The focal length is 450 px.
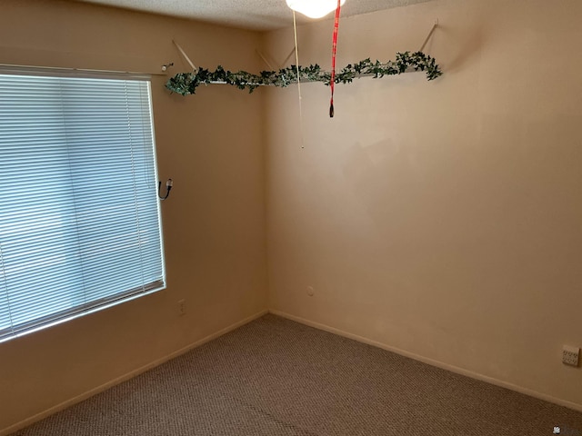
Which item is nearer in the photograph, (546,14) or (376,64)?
(546,14)

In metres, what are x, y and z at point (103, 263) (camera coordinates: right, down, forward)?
(-1.17, 0.29, 2.84)

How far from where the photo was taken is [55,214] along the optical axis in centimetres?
258

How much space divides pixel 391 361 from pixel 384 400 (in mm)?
465

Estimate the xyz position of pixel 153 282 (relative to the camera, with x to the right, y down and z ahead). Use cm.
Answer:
(-96, 45, 316)

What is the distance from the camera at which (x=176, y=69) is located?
3.07 meters

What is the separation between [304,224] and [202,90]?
50.7 inches

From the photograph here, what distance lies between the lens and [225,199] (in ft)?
11.6

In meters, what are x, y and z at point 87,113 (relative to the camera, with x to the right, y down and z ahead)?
(-1.18, -0.61, 2.65)

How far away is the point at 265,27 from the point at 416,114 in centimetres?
135

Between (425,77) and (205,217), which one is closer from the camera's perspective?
(425,77)

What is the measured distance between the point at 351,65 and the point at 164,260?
1860 mm

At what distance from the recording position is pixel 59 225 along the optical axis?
261cm

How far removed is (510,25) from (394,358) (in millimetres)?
2245

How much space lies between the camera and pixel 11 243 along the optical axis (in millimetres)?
2430

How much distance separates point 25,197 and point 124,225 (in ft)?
2.00

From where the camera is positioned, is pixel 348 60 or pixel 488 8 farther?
pixel 348 60

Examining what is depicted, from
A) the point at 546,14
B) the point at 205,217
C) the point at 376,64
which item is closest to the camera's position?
the point at 546,14

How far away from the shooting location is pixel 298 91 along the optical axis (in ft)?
11.0

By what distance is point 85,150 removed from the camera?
267 centimetres

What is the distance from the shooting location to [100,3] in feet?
8.50

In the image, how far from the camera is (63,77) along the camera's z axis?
2523 mm

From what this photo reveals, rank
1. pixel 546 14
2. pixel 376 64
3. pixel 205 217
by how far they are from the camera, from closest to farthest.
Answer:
pixel 546 14 → pixel 376 64 → pixel 205 217
